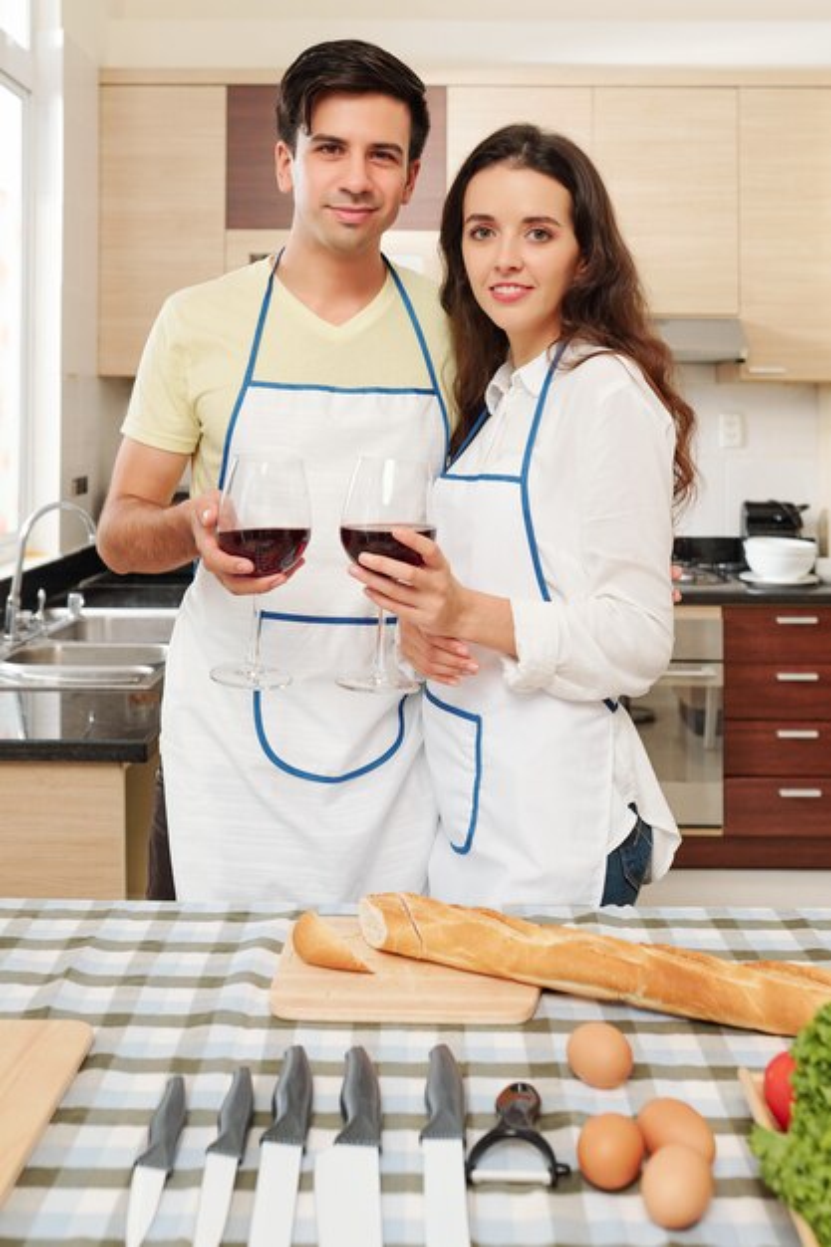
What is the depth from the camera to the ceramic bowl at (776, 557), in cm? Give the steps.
Opposite edges: (744, 556), (817, 559)
Actual size parallel to the image plane ~ 21.5 cm
Size in the image = sqrt((817 - 744)**2 + (559 - 556)**2) = 73 px
Focal length ~ 1370 px
Distance from the camera = focal length * actual size / size in the image = 1370 * 21.5 / 73 = 403.5 cm
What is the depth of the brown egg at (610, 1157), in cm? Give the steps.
Opposite edges: (611, 1112), (611, 1193)
Actual size parallel to the image plane ~ 4.7 cm
Size in the image = 1193 - 1112 = 81 px
Distance from the camera = focal length * actual size / size in the image = 1370 * 4.7 / 81 = 79.5 cm
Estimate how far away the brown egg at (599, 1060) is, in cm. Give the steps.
Opposite edges: (599, 1021), (600, 1090)
Actual size parallel to the image plane ~ 4.6 cm
Size in the image = sqrt((600 - 599)**2 + (1090 - 1021)**2) = 69 px
Distance from the camera = focal length * actual size / size in the image = 1370 * 4.6 / 69 = 91.3 cm
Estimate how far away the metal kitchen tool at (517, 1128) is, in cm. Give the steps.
Opposite edges: (520, 1082), (521, 1184)
Actual size parallel to the image plane ~ 6.3 cm
Size in the image = sqrt((521 - 520)**2 + (1184 - 1082)**2) = 102 px
Distance from the camera = focal length * actual size / size in the image = 1370 * 6.3 / 102 = 84.6 cm
